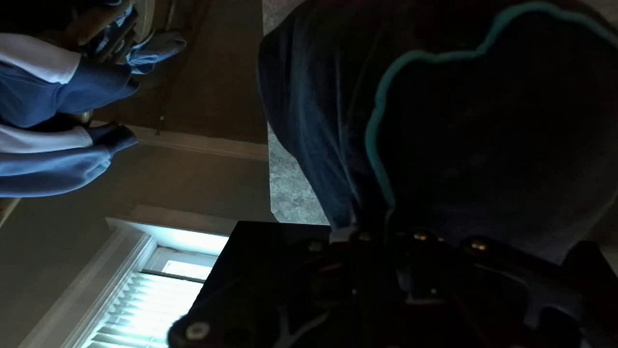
Distance of the grey stone-patterned TV stand seen at <292, 188> from the lens? 73.0 cm
How far is the spot at <24, 111> located from the grey stone-patterned TV stand seen at <292, 188>? 45.3 cm
Tell me if the spot at <243, 175> is beyond 60 cm from the camera. Reply YES or NO. YES
Is the spot at <105, 149> farther from the camera than the spot at <24, 111>, or is it the other way around? the spot at <105, 149>
